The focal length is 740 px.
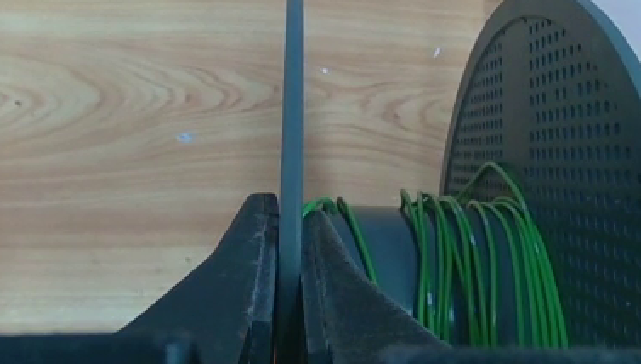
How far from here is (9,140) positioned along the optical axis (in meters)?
0.364

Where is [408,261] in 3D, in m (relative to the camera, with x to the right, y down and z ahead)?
(0.020, 0.018, 0.171)

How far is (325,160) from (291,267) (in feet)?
0.914

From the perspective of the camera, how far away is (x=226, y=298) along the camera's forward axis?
0.310ft

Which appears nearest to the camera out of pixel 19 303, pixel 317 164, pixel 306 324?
pixel 306 324

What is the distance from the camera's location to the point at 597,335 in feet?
0.472

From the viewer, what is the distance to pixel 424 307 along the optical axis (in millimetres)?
163

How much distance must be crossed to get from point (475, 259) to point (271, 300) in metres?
0.084

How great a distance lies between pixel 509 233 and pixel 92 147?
0.257 meters

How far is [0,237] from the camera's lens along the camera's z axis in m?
0.356

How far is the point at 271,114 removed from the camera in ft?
1.272

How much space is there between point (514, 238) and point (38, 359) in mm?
147

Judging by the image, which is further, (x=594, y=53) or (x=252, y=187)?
(x=252, y=187)

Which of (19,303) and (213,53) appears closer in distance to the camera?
(19,303)

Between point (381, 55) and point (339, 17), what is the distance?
0.031 m

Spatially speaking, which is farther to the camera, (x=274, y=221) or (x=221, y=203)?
(x=221, y=203)

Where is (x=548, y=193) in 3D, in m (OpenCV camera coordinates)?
(0.051, 0.002, 0.169)

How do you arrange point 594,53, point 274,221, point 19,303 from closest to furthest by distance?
point 274,221 < point 594,53 < point 19,303

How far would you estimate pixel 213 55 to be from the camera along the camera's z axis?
0.388 metres

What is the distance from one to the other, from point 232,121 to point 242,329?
30.6 centimetres

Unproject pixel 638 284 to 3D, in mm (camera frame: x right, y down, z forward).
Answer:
(55, 18, 131)

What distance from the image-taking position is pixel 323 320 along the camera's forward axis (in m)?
0.089

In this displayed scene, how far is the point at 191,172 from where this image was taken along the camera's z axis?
0.375m
